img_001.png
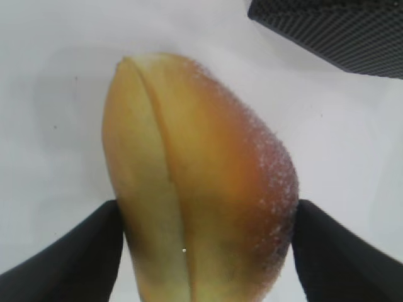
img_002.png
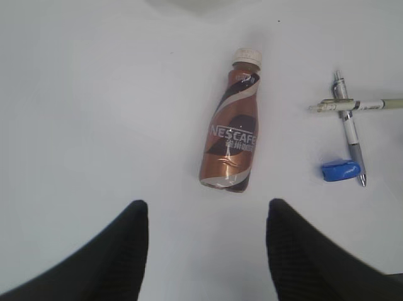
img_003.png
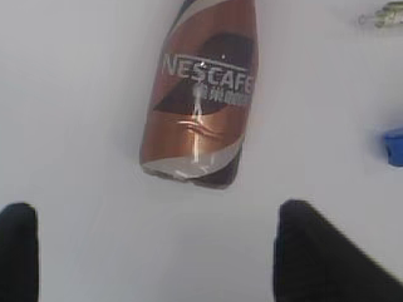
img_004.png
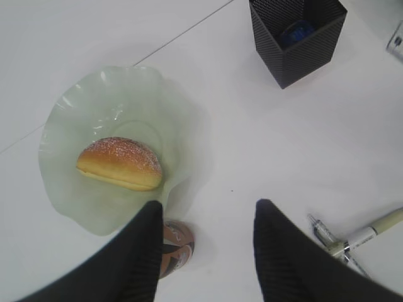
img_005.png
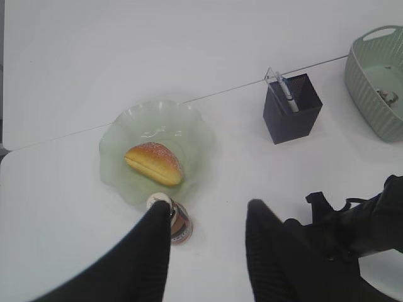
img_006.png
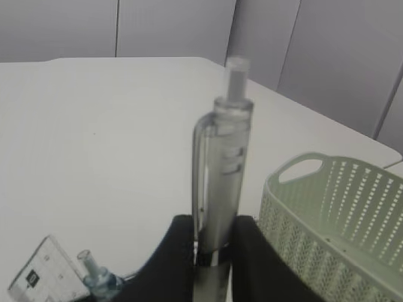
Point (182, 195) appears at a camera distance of 16.9 inches.
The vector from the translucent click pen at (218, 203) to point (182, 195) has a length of 12.9 inches.
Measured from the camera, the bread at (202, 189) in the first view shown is 3.4 inches away.
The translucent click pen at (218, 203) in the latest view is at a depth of 4.1 inches.
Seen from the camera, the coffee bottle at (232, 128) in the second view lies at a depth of 13.3 inches.
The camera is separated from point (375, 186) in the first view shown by 8.0 inches.
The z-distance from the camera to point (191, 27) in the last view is 42.6 inches.
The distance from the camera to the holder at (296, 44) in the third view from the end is 12.1 inches.
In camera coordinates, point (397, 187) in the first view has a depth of 8.3 inches.
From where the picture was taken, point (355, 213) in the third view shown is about 16.1 inches away.
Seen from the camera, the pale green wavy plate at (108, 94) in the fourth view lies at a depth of 17.2 inches.
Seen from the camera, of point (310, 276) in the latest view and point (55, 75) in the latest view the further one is point (55, 75) in the latest view.
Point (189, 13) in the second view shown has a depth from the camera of 15.5 inches.
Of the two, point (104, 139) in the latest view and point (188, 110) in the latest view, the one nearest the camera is point (104, 139) in the latest view.
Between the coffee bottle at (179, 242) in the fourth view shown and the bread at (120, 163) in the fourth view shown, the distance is 4.6 inches.
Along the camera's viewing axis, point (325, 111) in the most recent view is 37.8 inches out.
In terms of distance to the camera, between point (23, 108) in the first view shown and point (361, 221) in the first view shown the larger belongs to point (361, 221) in the first view shown.
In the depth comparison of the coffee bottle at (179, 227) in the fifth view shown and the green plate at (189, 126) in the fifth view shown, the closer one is the coffee bottle.
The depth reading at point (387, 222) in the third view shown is 16.2 inches.
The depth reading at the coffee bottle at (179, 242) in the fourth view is 13.4 inches.
